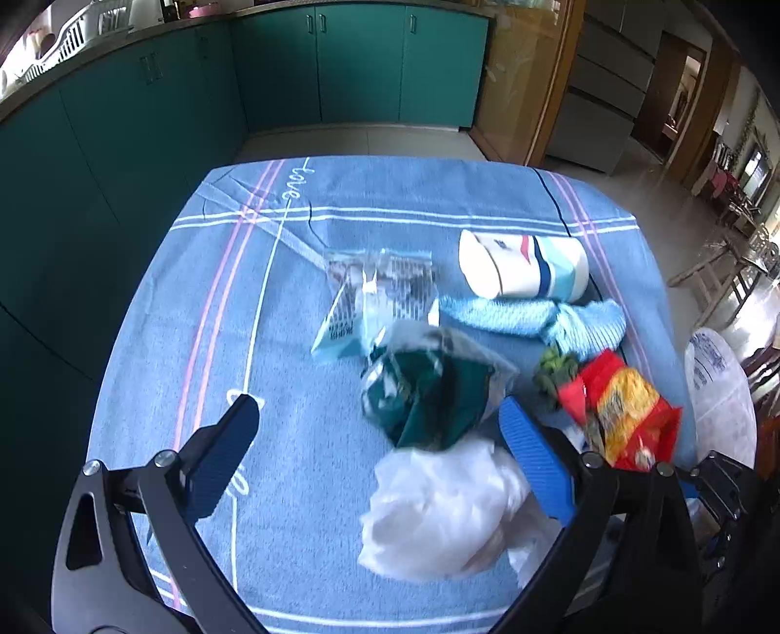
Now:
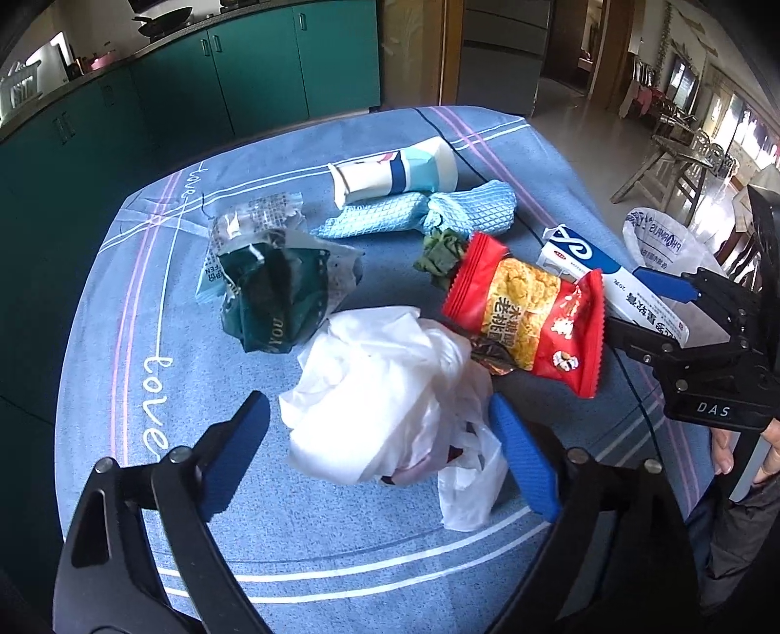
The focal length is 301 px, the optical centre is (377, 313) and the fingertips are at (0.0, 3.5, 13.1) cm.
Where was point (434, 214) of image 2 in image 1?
[559, 327]
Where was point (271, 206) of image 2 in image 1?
[413, 271]
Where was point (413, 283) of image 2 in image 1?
[525, 389]
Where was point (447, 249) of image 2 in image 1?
[568, 375]
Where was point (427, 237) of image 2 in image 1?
[548, 349]
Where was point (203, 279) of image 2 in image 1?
[324, 335]
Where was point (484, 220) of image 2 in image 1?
[598, 345]
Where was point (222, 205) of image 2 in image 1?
[335, 228]
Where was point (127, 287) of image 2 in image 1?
[209, 290]
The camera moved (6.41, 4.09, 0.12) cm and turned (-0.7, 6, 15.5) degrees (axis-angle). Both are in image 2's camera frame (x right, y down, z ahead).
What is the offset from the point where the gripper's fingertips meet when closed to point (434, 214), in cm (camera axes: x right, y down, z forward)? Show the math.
In image 1: (559, 327)
Lens distortion: too large to triangulate
Depth ≈ 18.3 cm
Right of the camera ≈ 3.6 cm
Down from the camera ≈ -6.3 cm
From the fingertips = (right, down, depth) - fingertips = (3.6, -6.3, 18.3) - (0.0, 3.5, 13.1) = (3.6, -9.8, 5.2) cm
Between the fingers? no
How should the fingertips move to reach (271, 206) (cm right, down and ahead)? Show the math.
In image 1: (413, 271)
Lens distortion: too large to triangulate
Depth ≈ 18.1 cm
Right of the camera ≈ -7.0 cm
Down from the camera ≈ -7.1 cm
From the fingertips = (right, down, depth) - fingertips = (-7.0, -7.1, 18.1) - (0.0, 3.5, 13.1) = (-7.0, -10.6, 5.0) cm
Between the fingers? no
